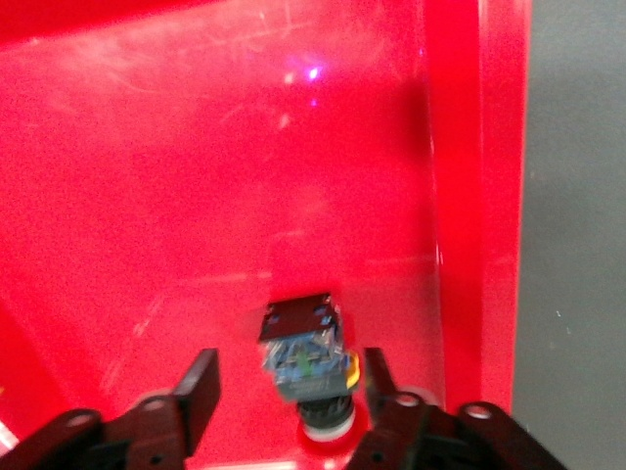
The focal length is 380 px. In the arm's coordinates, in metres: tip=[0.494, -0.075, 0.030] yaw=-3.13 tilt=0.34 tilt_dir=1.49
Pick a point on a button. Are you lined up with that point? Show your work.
Button: at (308, 367)
Spot straight below the gripper: (293, 369)
Gap right in the picture ≈ 0.007 m
Gap up in the picture ≈ 0.002 m
Picture right, in the arm's axes = (cos(yaw), sin(yaw)) = (cos(-3.13), sin(-3.13)) = (-1.000, -0.012)
Picture up, in the arm's axes = (-sin(yaw), cos(yaw)) = (0.012, -1.000)
Move = gap right × picture right + gap up × picture up = 0.007 × (-1.000, -0.012) + 0.002 × (0.012, -1.000) = (-0.007, -0.002) m
Goal = tip + move = (0.494, -0.075) + (-0.007, -0.002) = (0.487, -0.077) m
Distance to move = √((-0.007)² + (-0.002)²) = 0.007 m
Lined up (within 0.02 m)? 0.007 < 0.02, so yes
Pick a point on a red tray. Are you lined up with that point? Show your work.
Red tray: at (469, 196)
Spot straight below the gripper: (293, 369)
Gap right in the picture ≈ 0.069 m
Gap up in the picture ≈ 0.080 m
Picture right, in the arm's axes = (cos(yaw), sin(yaw)) = (cos(-3.13), sin(-3.13)) = (-1.000, -0.012)
Picture up, in the arm's axes = (-sin(yaw), cos(yaw)) = (0.012, -1.000)
Move = gap right × picture right + gap up × picture up = 0.069 × (-1.000, -0.012) + 0.080 × (0.012, -1.000) = (-0.068, -0.081) m
Goal = tip + move = (0.494, -0.075) + (-0.068, -0.081) = (0.426, -0.156) m
Distance to move = √((-0.068)² + (-0.081)²) = 0.106 m
Lined up (within 0.02 m)? 0.106 ≥ 0.02, so no
